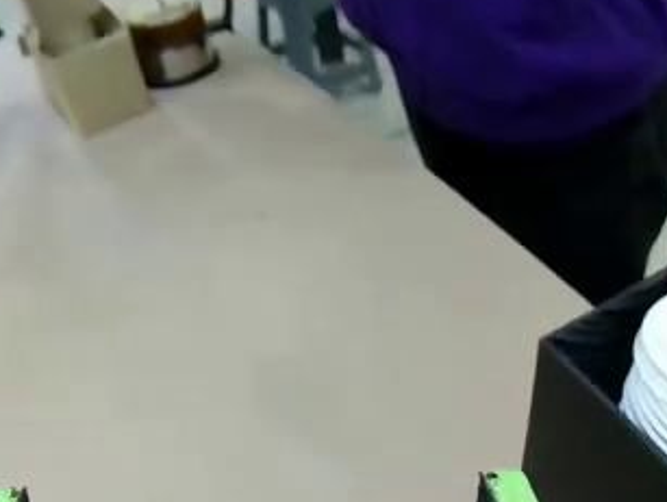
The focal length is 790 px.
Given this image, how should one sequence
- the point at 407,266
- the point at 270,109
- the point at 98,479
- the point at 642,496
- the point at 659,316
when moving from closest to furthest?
the point at 642,496 < the point at 659,316 < the point at 98,479 < the point at 407,266 < the point at 270,109

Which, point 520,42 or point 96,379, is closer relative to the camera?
point 96,379

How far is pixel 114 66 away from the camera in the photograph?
75.0 centimetres

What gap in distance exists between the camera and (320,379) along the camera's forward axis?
487mm

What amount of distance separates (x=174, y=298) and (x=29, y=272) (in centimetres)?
13.9

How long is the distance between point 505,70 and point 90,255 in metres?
0.36

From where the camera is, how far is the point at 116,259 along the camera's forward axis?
60.5 centimetres

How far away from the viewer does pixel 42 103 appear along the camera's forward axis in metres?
0.85

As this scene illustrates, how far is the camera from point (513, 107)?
63.7 cm

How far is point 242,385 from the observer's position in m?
0.49

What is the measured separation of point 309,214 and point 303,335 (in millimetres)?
132

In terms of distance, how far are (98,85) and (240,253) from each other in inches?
11.10

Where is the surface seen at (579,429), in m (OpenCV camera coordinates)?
(0.097, 0.067, 0.295)

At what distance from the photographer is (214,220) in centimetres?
62.8

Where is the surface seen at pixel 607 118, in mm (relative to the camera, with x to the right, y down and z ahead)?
(232, -112, 638)

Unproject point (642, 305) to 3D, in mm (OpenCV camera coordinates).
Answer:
(133, 21, 323)

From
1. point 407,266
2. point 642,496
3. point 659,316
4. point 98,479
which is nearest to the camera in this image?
point 642,496

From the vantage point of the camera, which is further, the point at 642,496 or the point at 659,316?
the point at 659,316

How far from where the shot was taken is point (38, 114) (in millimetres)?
826

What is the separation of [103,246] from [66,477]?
22.8 centimetres

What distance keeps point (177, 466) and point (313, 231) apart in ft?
0.74

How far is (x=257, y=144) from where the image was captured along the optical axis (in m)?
0.71

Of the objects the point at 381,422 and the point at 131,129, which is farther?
the point at 131,129
